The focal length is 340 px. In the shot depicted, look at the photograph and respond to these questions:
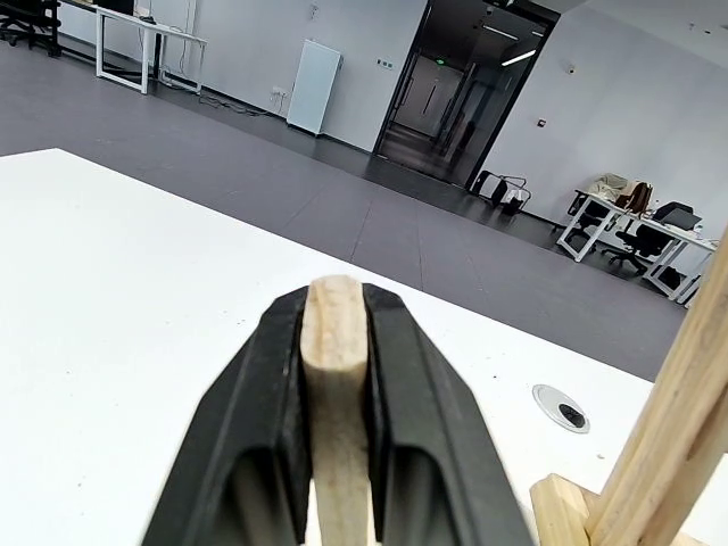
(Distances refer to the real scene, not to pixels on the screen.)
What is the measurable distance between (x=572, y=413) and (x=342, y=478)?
1.278 ft

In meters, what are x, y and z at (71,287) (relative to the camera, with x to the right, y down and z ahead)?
(-0.232, -0.001, 0.276)

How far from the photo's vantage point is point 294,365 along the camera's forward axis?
6.2 centimetres

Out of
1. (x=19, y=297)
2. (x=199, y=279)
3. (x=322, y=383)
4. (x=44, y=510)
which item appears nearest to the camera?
(x=322, y=383)

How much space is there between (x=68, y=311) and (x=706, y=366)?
39.2cm

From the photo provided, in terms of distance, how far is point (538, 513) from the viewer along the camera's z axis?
0.775ft

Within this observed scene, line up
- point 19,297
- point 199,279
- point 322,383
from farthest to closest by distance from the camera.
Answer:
point 199,279 > point 19,297 > point 322,383

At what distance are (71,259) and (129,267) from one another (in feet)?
0.144

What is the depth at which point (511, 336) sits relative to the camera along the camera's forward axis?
471 mm

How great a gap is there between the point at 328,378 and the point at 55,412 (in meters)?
0.219

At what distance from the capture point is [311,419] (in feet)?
0.220

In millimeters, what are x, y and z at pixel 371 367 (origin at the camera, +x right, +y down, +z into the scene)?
(2, 15, 64)

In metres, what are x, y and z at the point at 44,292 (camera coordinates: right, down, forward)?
(-0.241, 0.003, 0.263)

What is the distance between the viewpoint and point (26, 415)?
0.614ft

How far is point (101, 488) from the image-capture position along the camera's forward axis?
0.172m

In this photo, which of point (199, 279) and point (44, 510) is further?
point (199, 279)

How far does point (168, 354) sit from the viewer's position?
0.255 meters

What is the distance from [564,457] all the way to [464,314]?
0.674 feet

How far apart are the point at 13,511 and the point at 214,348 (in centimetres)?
14.2

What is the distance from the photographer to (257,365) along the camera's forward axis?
6.1 cm

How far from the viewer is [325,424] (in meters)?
0.067

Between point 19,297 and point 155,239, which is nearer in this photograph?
point 19,297

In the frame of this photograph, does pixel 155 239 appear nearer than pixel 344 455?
No
